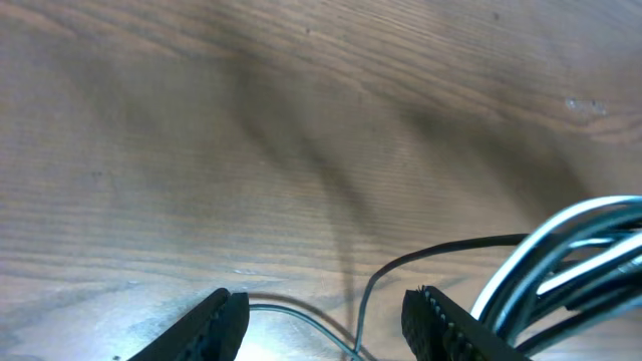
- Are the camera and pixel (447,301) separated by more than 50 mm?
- yes
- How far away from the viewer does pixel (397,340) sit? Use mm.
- ~303 mm
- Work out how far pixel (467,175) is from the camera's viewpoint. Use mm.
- ~359 mm
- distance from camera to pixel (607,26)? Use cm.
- ~49.3 cm
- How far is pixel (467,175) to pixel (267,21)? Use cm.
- ~26.1 cm
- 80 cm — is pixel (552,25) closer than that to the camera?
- yes
